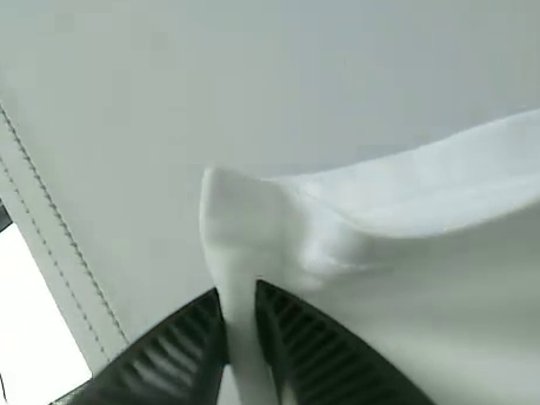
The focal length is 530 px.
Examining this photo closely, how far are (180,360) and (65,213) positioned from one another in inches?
15.09

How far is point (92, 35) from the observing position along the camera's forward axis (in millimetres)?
440

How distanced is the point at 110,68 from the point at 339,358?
1.272 feet

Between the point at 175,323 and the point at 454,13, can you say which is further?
the point at 454,13

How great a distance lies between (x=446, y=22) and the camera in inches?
13.30

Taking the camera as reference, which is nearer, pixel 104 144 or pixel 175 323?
pixel 175 323

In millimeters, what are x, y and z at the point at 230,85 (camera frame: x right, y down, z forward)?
(-30, -87, 396)

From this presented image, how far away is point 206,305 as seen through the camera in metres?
0.12

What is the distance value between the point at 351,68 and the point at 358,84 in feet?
0.04

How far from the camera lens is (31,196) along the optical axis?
0.46 m

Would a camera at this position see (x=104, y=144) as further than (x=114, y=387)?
Yes

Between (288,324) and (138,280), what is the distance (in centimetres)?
33.3

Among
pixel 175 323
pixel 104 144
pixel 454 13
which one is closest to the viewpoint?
pixel 175 323

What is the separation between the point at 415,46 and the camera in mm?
345

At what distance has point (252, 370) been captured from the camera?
133 mm

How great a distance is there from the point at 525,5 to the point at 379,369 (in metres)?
0.30

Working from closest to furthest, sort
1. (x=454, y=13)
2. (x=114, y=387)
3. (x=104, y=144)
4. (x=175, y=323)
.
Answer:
(x=114, y=387) < (x=175, y=323) < (x=454, y=13) < (x=104, y=144)

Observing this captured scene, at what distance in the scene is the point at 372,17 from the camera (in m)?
0.36

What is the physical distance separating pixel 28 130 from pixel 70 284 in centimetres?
13.8

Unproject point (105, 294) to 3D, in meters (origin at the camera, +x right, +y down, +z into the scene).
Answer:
(-0.135, 0.076, 0.440)

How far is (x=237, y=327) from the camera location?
0.13m

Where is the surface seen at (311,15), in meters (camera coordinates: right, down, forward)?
(0.029, -0.130, 0.371)

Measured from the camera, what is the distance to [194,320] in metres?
0.12
